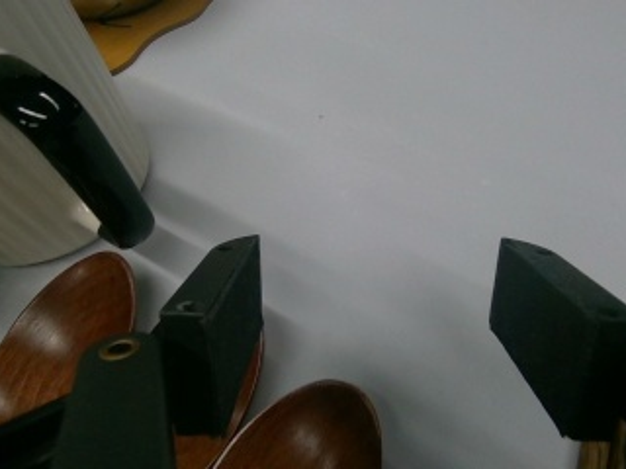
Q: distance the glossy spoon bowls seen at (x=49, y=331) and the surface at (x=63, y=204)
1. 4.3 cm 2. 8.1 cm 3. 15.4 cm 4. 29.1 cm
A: 1
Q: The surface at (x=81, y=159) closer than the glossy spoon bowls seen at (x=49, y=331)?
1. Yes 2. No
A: 1
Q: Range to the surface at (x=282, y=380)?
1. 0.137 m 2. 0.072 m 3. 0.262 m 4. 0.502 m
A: 1
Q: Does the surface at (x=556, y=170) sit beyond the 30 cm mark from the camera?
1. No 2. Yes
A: 1
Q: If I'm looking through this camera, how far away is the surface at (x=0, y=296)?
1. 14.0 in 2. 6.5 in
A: 2
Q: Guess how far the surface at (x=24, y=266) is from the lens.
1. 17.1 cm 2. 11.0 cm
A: 1
